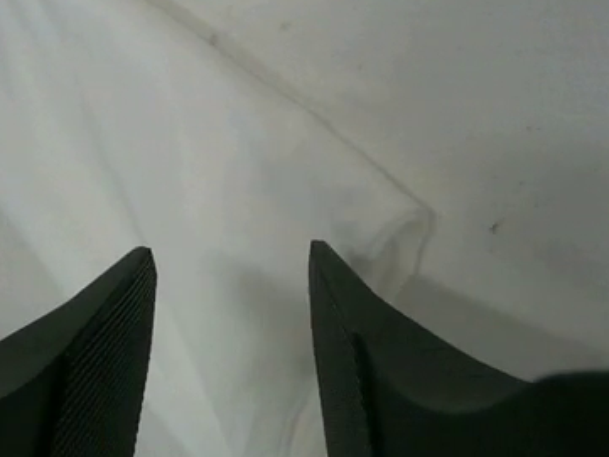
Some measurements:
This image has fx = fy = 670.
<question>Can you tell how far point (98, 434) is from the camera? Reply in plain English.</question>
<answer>Point (98, 434) lies at roughly 9.3 cm from the camera.</answer>
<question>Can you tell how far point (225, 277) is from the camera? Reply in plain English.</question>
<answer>Point (225, 277) lies at roughly 20.8 cm from the camera.</answer>
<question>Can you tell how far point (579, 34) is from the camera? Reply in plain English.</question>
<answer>Point (579, 34) lies at roughly 13.4 cm from the camera.</answer>
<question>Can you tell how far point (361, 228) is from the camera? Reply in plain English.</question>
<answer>Point (361, 228) lies at roughly 17.4 cm from the camera.</answer>
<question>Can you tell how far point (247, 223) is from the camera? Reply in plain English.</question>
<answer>Point (247, 223) lies at roughly 20.0 cm from the camera.</answer>
